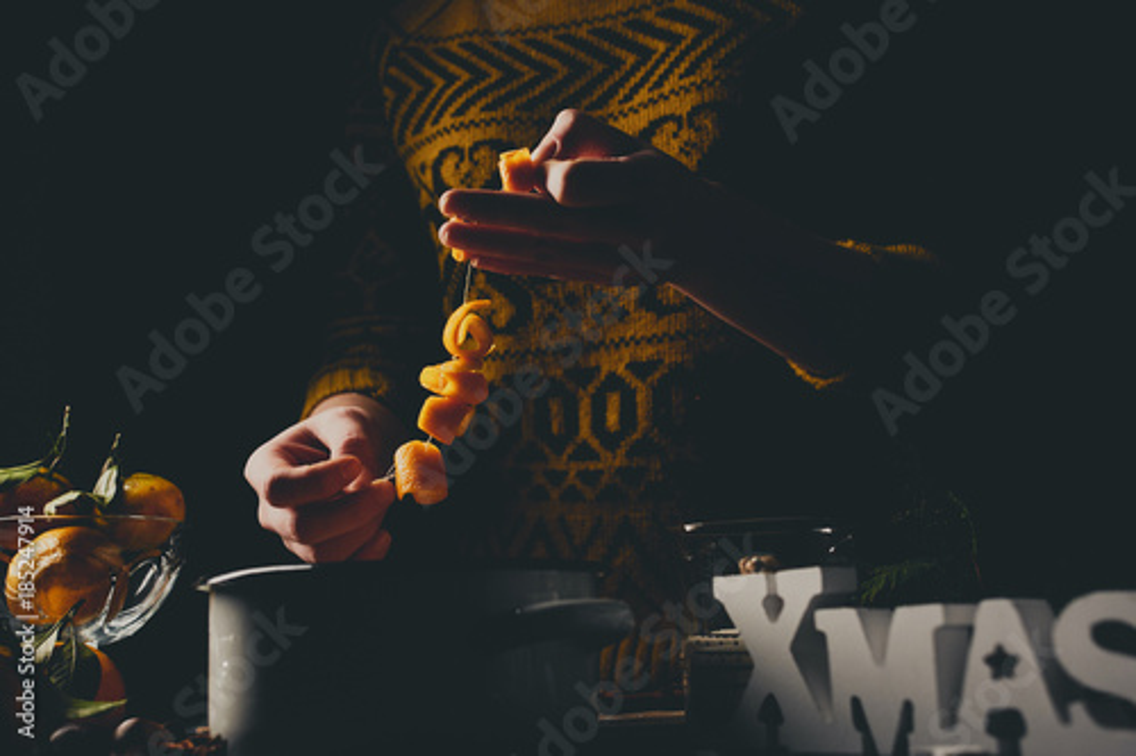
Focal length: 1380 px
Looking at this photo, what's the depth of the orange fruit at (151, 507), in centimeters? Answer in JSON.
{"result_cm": 108.1}
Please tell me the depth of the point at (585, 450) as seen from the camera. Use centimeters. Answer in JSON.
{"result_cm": 139.2}
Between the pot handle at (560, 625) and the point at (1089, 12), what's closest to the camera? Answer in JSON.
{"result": "pot handle at (560, 625)"}
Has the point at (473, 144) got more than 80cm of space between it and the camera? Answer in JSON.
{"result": true}
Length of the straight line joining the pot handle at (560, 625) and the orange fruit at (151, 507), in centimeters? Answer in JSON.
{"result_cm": 43.2}
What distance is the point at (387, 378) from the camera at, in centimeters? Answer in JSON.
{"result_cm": 145.8}
